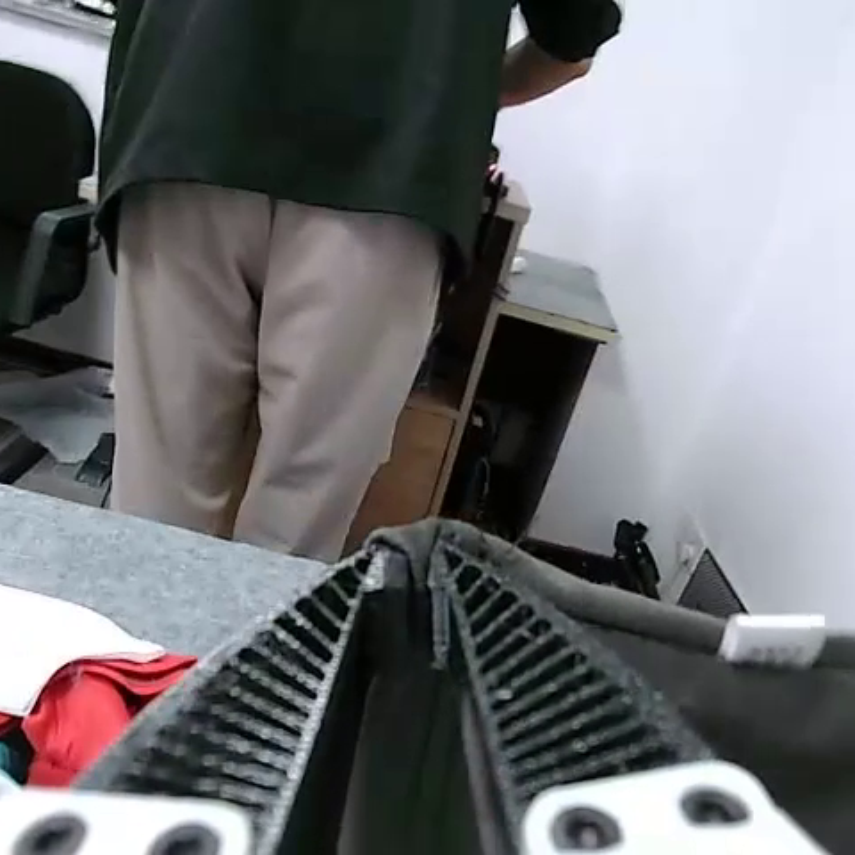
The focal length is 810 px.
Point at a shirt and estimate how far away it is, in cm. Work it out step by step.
Position in the image: (351, 105)
Edges: (103, 126), (490, 132)
Apparent span = sqrt((490 - 103)**2 + (132 - 126)**2) = 387 px
True span ~ 39.0 cm
Distance from the camera = focal length * true span / apparent span = 810 * 39.0 / 387 = 81.6 cm
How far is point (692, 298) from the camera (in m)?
1.559
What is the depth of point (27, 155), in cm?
172.0
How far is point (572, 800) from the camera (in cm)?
7.4
